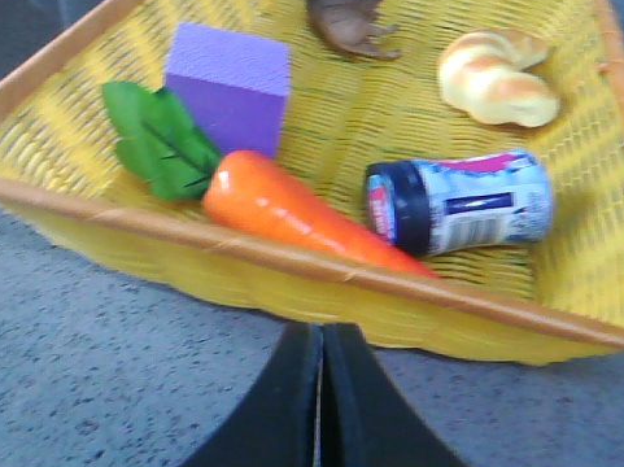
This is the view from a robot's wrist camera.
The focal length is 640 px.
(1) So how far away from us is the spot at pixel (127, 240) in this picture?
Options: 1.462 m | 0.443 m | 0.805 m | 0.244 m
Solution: 0.244 m
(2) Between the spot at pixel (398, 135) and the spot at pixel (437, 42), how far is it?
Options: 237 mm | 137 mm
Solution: 137 mm
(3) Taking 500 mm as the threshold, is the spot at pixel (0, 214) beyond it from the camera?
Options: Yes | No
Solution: No
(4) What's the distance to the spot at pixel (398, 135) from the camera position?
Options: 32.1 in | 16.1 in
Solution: 16.1 in
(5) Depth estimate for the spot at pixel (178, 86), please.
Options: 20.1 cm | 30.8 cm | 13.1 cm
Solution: 30.8 cm
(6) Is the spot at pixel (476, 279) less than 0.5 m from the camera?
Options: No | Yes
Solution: Yes
